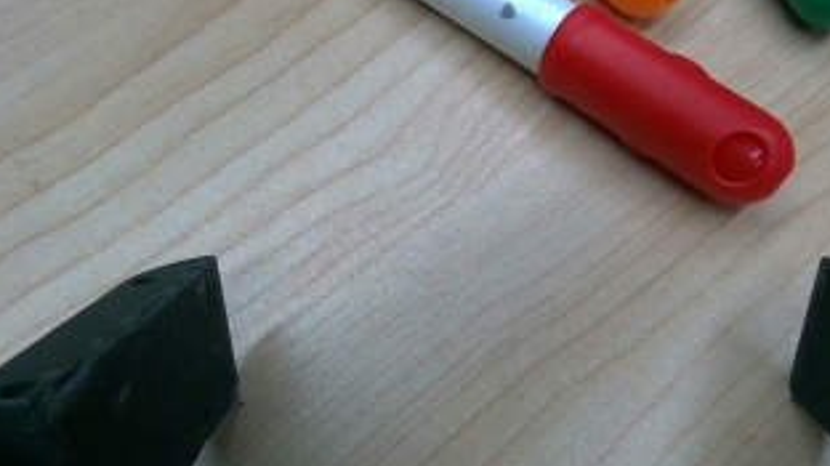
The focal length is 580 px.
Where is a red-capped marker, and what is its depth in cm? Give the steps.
Position in the image: (650, 102)
Endpoints: (569, 101), (621, 24)
Size in the image = √((621 - 569)² + (101 - 24)²) = 93 px
Physical size ≈ 1.6 cm
Depth = focal length · physical size / size in the image = 580 · 1.6 / 93 = 10.0 cm
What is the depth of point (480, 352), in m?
0.097
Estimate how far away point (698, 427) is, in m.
0.092
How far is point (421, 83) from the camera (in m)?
0.118
